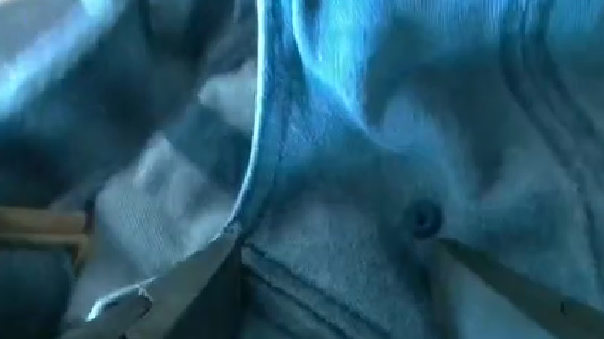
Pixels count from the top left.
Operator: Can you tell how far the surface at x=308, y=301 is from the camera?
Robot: 10.0cm.
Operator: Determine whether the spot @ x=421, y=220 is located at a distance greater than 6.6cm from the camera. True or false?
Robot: True.
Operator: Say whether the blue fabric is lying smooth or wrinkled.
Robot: wrinkled
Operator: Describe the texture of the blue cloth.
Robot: woven, denim-like
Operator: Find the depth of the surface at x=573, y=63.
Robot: 11.4cm.
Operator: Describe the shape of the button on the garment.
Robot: The button is round.
